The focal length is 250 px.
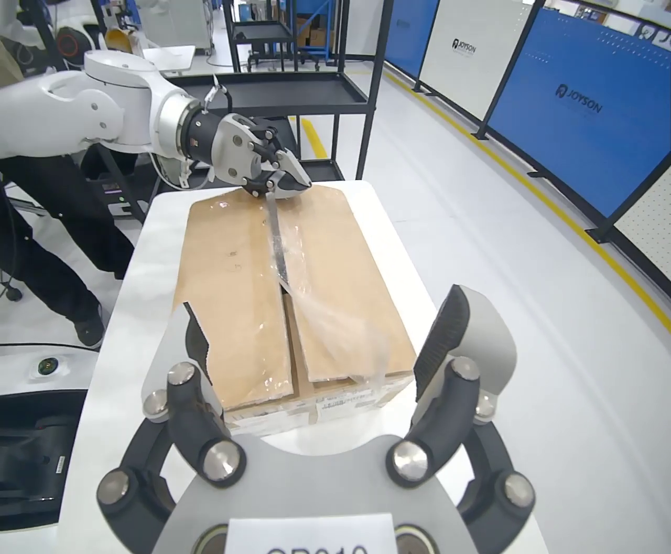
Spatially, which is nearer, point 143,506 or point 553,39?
point 143,506

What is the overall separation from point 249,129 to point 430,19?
3.676 meters

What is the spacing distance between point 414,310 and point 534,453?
895 mm

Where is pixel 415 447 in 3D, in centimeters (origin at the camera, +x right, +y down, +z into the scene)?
(2.3, 4.1, 6.4)

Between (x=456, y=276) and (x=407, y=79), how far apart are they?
3.472 meters

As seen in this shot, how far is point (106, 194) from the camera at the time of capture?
120.0 cm

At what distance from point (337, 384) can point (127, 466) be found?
7.33 inches

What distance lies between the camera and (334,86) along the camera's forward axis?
86.5 cm

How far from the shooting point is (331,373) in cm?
22.5

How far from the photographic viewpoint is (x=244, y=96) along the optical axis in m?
0.759

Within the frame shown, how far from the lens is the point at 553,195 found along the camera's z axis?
189.2 centimetres

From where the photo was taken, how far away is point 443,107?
281.7 cm

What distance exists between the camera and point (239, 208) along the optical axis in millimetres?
360

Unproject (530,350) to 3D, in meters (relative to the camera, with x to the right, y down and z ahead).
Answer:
(0.919, 0.302, 1.115)

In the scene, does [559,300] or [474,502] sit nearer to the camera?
[474,502]

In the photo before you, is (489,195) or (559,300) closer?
(559,300)

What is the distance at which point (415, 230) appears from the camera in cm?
150.4

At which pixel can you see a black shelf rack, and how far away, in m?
(299, 92), 0.813 m
